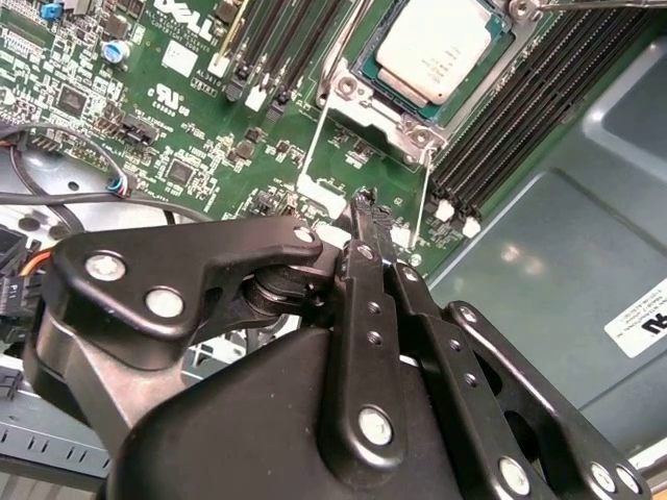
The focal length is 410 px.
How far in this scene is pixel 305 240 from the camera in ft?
0.376

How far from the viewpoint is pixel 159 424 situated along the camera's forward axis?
5.5 centimetres

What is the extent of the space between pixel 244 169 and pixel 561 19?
170mm

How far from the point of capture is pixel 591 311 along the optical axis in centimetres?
16.7

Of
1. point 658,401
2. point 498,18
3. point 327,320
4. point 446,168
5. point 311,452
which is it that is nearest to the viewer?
point 311,452

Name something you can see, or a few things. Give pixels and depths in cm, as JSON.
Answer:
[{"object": "board", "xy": [157, 115], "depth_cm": 20.3}, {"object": "cpu", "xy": [431, 48], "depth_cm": 18.6}]

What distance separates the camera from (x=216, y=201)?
231mm

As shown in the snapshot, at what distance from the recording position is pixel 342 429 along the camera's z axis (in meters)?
0.060

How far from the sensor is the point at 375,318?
92 millimetres

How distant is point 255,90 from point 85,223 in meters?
0.145

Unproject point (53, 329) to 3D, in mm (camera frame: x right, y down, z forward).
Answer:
(-46, 13, 67)

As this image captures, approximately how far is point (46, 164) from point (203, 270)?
0.668 feet

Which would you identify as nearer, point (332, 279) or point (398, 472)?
point (398, 472)

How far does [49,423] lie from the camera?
7.90 inches

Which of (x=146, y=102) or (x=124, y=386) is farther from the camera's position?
(x=146, y=102)

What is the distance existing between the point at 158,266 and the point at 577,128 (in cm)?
22.5

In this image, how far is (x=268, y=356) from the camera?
0.075 metres

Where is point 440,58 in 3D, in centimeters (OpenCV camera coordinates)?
(5.0, -8.7, 18.9)
